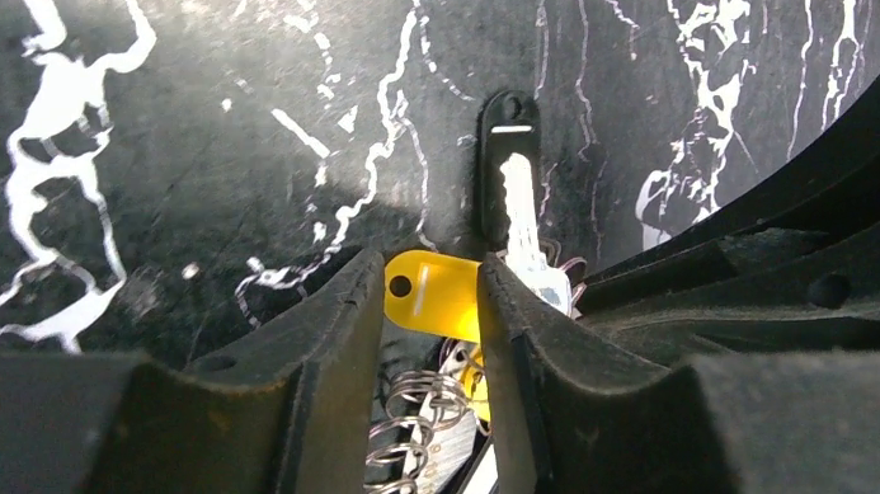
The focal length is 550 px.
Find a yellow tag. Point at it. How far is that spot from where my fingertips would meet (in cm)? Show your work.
Where the fingertips would meet: pixel (427, 260), depth ≈ 14.9 cm
Yellow tag: pixel (428, 277), depth ≈ 14.9 cm
Forward = object depth - fingertip depth = 14.9 - 14.9 = 0.0 cm
Right of the fingertips ≈ 0.0 cm
Down from the fingertips ≈ 0.5 cm
Straight-line distance = √(forward² + right² + down²) = √(0.0² + 0.0² + 0.5²) = 0.5 cm
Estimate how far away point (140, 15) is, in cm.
11.1
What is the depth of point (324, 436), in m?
0.069
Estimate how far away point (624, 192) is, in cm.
20.0
